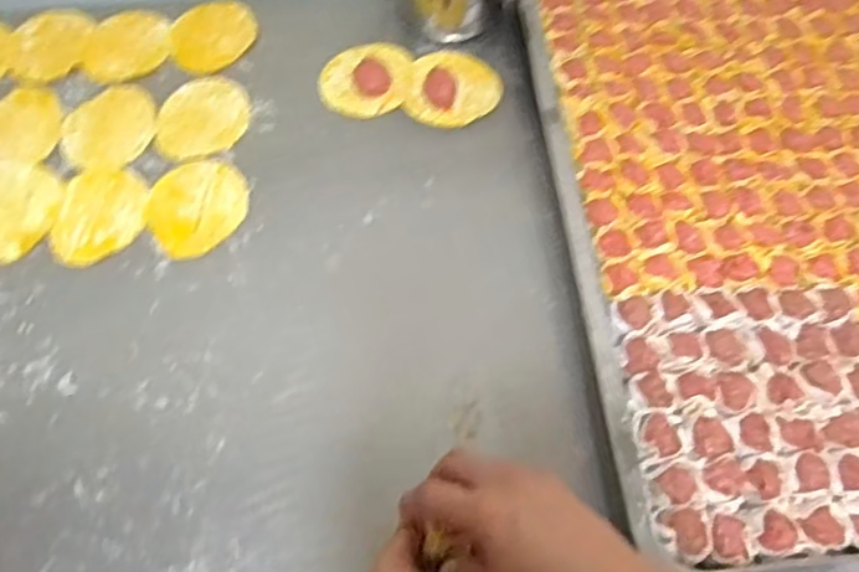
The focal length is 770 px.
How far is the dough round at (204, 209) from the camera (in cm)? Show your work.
Opposite edges: (145, 209), (248, 209)
Actual span: about 8.5 cm
Span in the image = 248 - 145 = 103 px
Depth = focal length * actual span / span in the image = 770 * 8.5 / 103 = 63.5 cm
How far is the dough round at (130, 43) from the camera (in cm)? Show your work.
Opposite edges: (82, 52), (169, 51)
Actual span: about 8.2 cm
Span in the image = sqrt((169 - 82)^2 + (52 - 51)^2) = 87 px
Depth = focal length * actual span / span in the image = 770 * 8.2 / 87 = 72.6 cm
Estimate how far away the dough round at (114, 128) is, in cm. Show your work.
Opposite edges: (63, 127), (155, 127)
Actual span: about 8.2 cm
Span in the image = 155 - 63 = 92 px
Depth = focal length * actual span / span in the image = 770 * 8.2 / 92 = 68.6 cm
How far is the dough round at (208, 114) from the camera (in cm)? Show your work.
Opposite edges: (156, 119), (251, 119)
Actual span: about 8.4 cm
Span in the image = 251 - 156 = 95 px
Depth = focal length * actual span / span in the image = 770 * 8.4 / 95 = 68.1 cm
